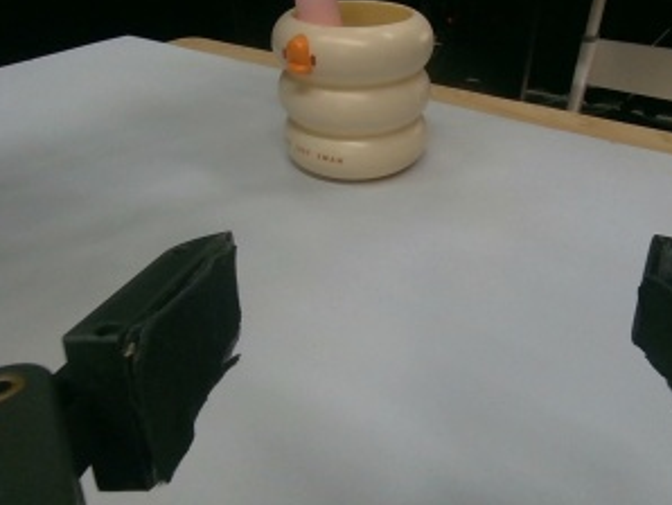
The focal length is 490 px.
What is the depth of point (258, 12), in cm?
148.2
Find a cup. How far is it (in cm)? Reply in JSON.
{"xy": [352, 82], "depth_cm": 28.7}
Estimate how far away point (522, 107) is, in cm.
50.3
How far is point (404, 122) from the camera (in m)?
0.316
